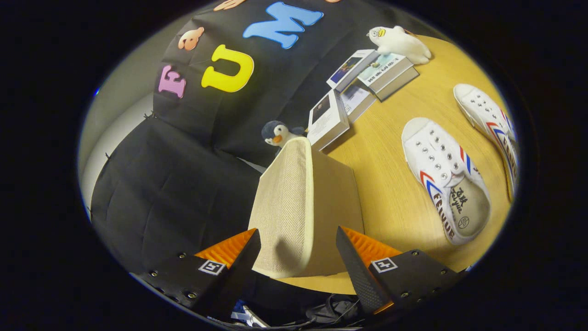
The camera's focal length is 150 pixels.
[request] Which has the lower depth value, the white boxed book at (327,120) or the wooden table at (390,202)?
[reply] the wooden table
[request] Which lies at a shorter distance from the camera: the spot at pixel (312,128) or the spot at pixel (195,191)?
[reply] the spot at pixel (312,128)
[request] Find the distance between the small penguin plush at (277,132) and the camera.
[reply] 53.5 cm
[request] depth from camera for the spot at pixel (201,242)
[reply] 60.7 cm
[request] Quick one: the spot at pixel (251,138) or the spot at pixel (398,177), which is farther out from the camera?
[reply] the spot at pixel (251,138)
